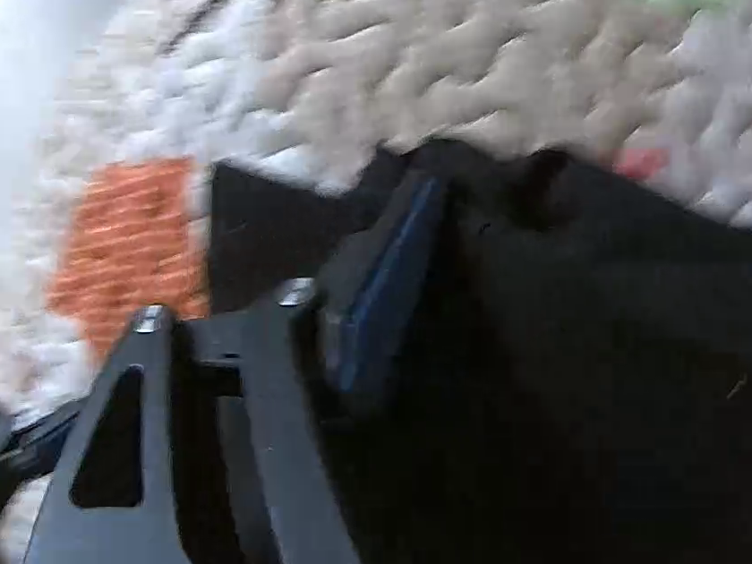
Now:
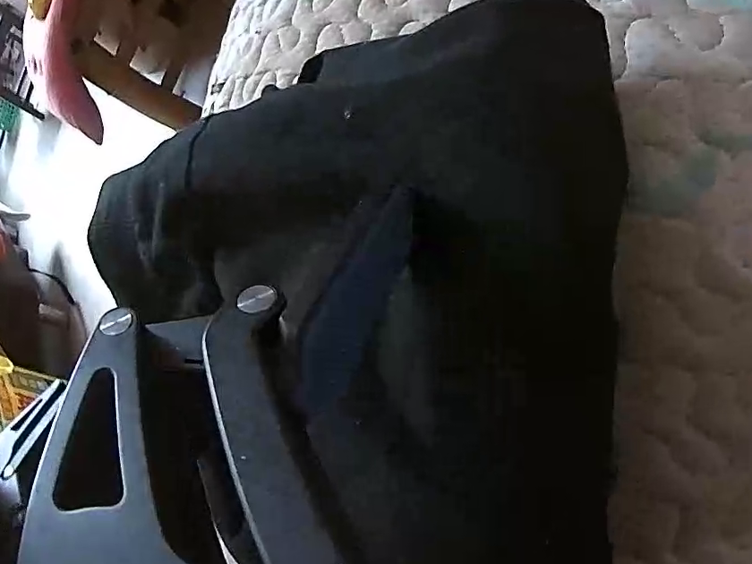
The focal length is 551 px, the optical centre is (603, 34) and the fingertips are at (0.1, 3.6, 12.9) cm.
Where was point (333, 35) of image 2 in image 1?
[534, 65]
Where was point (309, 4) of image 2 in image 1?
out of view
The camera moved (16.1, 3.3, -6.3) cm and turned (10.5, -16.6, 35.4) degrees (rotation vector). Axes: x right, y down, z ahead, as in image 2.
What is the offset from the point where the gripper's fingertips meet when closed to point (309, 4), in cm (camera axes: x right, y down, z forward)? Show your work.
Same point in image 1: out of view, so can't triangulate
Estimated depth ~ 23.9 cm
Right of the camera ~ -14.2 cm
Down from the camera ~ -1.5 cm
Offset = (right, down, depth) - fingertips = (-14.2, -1.5, 23.9) - (0.1, 3.6, 12.9) = (-14.3, -5.1, 11.0) cm
Would closing now pinch that exact spot? no
